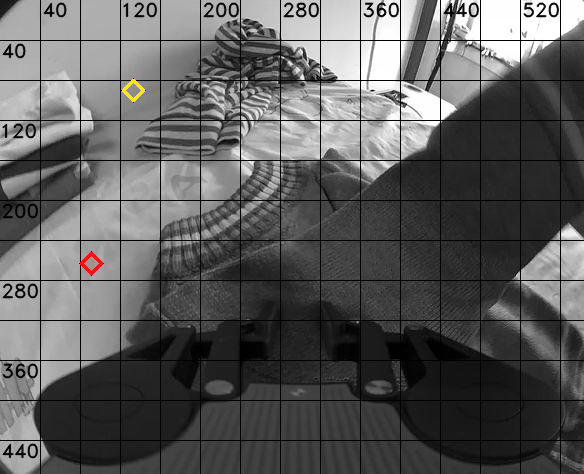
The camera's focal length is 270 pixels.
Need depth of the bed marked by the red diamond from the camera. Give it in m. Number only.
0.177

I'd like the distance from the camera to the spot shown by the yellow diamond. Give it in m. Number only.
0.349

